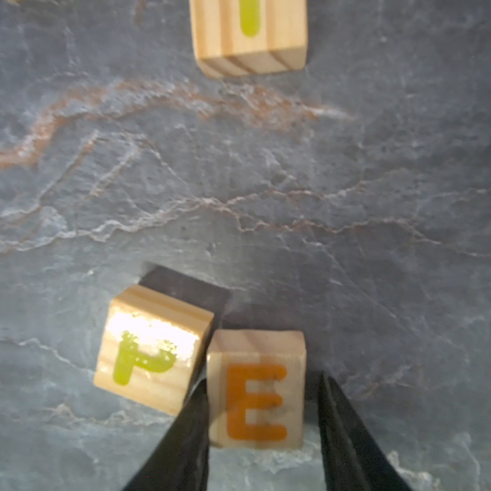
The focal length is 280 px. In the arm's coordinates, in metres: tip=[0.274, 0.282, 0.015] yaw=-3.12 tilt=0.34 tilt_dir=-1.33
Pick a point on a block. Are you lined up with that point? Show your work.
Block: pixel (157, 328)
Going straight down, the gripper lands at: (265, 397)
Error right in the image ≈ -0.031 m
Error up in the image ≈ 0.027 m
Image right, in the arm's axes = (cos(yaw), sin(yaw)) = (cos(-3.12), sin(-3.12)) = (-1.000, -0.022)
Image up, in the arm's axes = (-sin(yaw), cos(yaw)) = (0.022, -1.000)
Move = error right × image right + error up × image up = -0.031 × (-1.000, -0.022) + 0.027 × (0.022, -1.000) = (0.032, -0.026) m
Goal = tip + move = (0.274, 0.282) + (0.032, -0.026) = (0.306, 0.256) m
Length of the move = √(0.032² + (-0.026)²) = 0.041 m
Lined up (within 0.02 m)? 0.041 ≥ 0.02, so no
